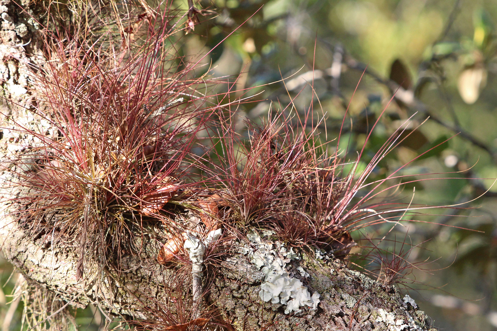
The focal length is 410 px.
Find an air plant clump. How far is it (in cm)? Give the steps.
Position in the image: (392, 262)
Endpoints: (362, 254), (431, 271)
Span in pixels = sqrt((431 - 362)^2 + (271 - 254)^2) = 71 px
Actual span: about 9.0 cm
Depth = focal length * actual span / span in pixels = 410 * 9.0 / 71 = 52.0 cm
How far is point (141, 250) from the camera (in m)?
0.457
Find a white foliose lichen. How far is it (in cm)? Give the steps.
Position in the image: (279, 274)
Endpoints: (250, 233), (313, 308)
Span in pixels = sqrt((313 - 250)^2 + (308 - 233)^2) = 98 px
Actual span: about 10.7 cm
Depth = focal length * actual span / span in pixels = 410 * 10.7 / 98 = 44.8 cm
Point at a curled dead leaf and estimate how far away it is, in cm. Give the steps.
Position in the image: (157, 199)
Endpoints: (140, 212), (176, 185)
Span in pixels = sqrt((176 - 140)^2 + (212 - 185)^2) = 45 px
Actual span: about 5.1 cm
Depth = focal length * actual span / span in pixels = 410 * 5.1 / 45 = 46.5 cm
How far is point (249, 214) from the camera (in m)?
0.476
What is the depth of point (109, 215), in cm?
46.0
